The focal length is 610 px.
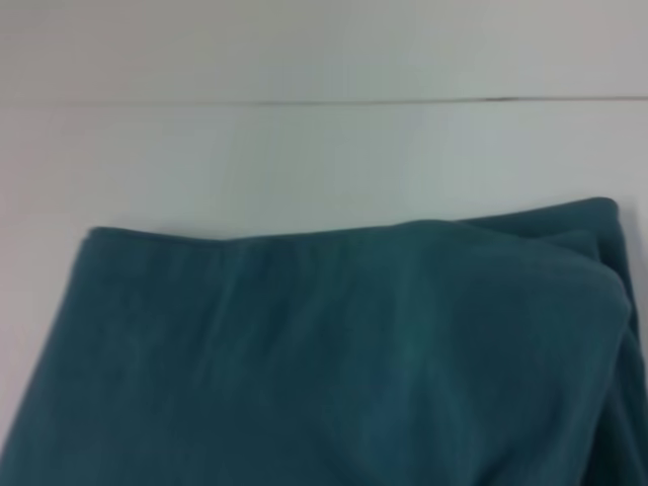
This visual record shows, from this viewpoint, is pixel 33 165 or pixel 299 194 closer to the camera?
pixel 299 194

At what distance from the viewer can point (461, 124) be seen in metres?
0.32

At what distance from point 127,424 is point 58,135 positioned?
0.789 feet

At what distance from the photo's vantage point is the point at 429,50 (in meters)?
0.35

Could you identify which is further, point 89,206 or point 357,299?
point 89,206

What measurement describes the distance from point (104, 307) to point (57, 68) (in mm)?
253

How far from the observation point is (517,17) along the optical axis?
343mm

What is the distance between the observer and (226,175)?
1.144 feet

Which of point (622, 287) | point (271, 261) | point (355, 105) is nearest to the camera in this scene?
point (622, 287)

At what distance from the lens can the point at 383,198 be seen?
12.01 inches

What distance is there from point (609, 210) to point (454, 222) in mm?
63

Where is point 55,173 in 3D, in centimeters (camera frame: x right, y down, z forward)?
(-17.7, -4.6, 39.8)

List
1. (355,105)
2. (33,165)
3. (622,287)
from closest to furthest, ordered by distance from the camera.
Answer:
1. (622,287)
2. (355,105)
3. (33,165)

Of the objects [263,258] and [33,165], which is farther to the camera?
[33,165]

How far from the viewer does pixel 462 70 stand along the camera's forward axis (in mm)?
335

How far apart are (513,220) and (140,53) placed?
0.992 ft

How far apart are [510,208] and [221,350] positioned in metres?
0.14

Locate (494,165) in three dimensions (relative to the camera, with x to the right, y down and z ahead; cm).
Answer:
(7.9, -3.8, 29.5)

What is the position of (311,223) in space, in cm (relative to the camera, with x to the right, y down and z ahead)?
(-1.0, -1.1, 31.1)

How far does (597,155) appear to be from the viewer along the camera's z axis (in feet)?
0.92

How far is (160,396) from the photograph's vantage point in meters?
0.26

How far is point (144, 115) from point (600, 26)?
275mm

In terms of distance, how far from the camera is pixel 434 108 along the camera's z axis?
32.7 centimetres
